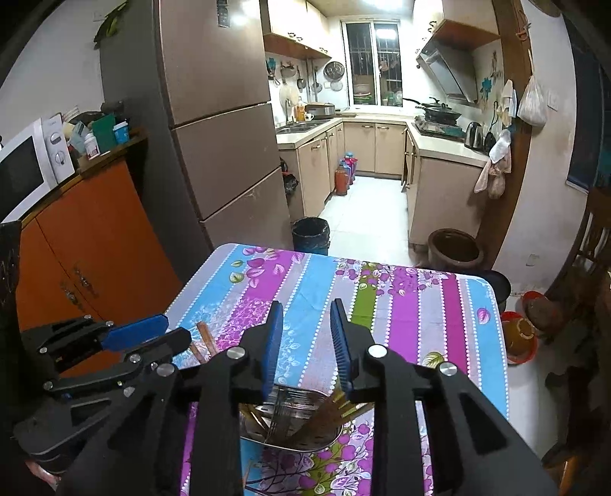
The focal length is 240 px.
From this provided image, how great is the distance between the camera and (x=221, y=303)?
0.511 meters

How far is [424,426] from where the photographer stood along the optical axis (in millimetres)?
259

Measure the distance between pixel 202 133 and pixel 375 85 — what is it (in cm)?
297.0

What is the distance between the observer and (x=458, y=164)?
1.130 metres

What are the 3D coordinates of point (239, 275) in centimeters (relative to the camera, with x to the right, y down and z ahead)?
(-17.3, 6.1, 58.0)

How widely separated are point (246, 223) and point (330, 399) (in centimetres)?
89.5

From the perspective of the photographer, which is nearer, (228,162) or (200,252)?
(228,162)

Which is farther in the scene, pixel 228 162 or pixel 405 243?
pixel 405 243

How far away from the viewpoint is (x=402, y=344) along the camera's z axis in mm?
388

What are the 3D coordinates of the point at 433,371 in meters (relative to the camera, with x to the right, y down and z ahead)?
(0.045, 0.043, 0.067)

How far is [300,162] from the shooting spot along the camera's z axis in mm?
1575

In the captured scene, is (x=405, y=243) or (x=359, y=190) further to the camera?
(x=359, y=190)

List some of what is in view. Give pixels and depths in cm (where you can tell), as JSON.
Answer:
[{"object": "brown pot", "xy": [455, 250], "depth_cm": 135.2}, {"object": "holder", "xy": [294, 424]}, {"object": "orange cabinet", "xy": [96, 248]}, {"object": "table", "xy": [420, 305], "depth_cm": 44.8}, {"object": "black bin", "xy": [310, 235]}]

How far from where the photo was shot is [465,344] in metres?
0.356

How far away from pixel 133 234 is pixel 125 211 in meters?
0.101

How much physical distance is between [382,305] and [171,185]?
793mm

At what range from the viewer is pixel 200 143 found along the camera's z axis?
0.670 metres

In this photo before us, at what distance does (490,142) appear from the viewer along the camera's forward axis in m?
1.074
